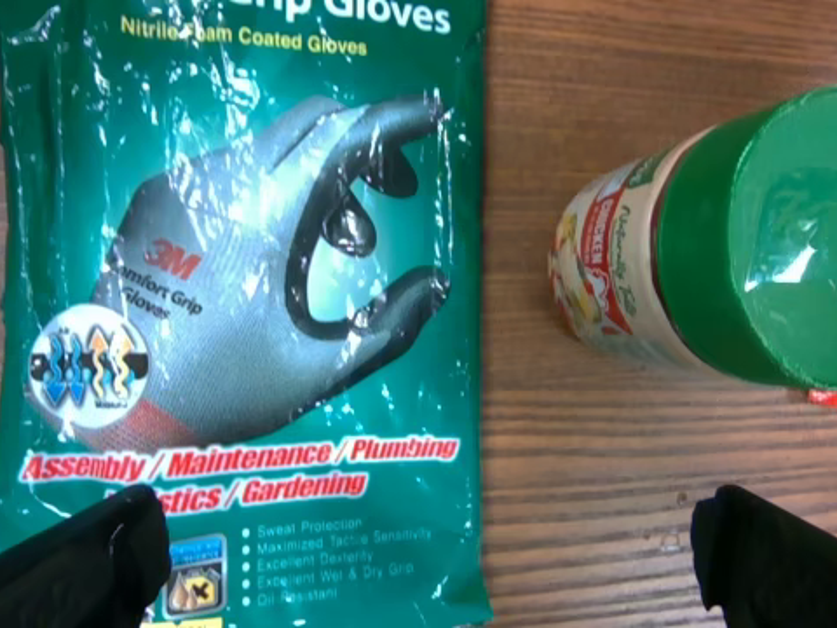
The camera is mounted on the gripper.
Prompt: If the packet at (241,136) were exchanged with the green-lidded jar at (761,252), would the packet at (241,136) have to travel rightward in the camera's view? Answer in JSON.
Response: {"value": "yes"}

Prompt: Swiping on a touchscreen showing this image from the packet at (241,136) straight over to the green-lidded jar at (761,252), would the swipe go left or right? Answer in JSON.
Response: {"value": "right"}

